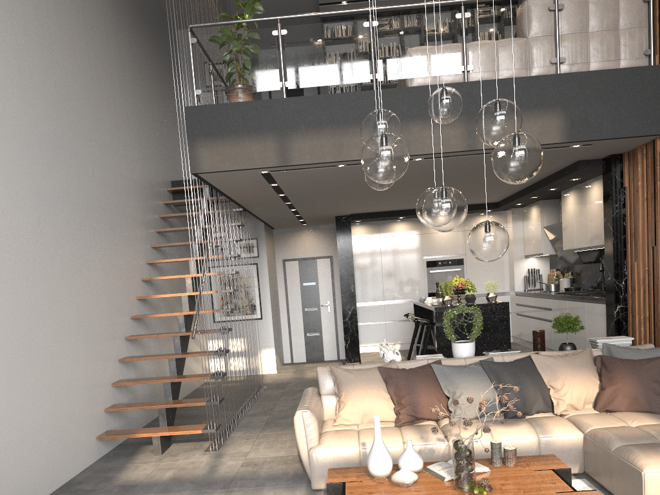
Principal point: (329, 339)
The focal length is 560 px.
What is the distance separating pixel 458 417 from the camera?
4457mm

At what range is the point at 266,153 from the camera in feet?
17.0

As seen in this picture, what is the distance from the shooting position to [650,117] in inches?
199

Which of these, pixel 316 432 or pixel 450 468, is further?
pixel 316 432

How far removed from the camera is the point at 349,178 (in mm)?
6117

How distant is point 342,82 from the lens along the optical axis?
5.17m

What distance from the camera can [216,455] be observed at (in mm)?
5357

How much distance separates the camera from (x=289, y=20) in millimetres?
9467

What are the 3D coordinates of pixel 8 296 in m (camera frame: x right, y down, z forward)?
(-2.42, -0.32, 4.25)

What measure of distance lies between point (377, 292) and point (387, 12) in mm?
4487

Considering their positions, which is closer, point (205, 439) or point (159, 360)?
point (205, 439)

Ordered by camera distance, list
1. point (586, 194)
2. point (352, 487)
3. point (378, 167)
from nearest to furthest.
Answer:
point (378, 167), point (352, 487), point (586, 194)

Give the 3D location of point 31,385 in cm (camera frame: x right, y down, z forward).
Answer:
(-237, 36, 447)

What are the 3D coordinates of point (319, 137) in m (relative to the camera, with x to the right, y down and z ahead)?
(-0.10, -1.84, 5.16)

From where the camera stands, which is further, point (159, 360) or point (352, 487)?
point (159, 360)

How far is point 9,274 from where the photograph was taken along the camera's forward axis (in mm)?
4294

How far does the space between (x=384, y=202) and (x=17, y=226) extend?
512cm

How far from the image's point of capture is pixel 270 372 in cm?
1008

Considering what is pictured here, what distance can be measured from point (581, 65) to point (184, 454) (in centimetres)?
517

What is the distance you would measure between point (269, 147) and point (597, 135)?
2972 mm

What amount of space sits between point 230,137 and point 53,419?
2.93m

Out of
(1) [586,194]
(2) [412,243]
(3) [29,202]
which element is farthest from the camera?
(2) [412,243]

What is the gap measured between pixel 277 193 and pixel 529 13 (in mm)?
3199
